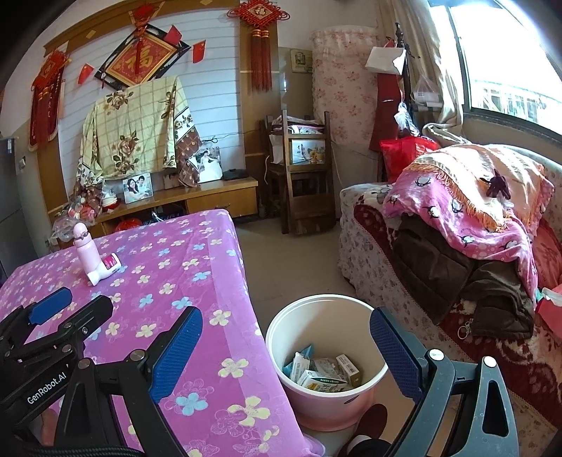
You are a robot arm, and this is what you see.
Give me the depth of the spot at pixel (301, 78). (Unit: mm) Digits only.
1523
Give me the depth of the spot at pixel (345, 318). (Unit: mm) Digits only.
514
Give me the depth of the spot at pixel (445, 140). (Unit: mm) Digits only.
793
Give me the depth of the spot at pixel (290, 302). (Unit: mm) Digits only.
1019
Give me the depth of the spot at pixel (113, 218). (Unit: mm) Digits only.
1288
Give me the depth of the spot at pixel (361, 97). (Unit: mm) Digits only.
1253
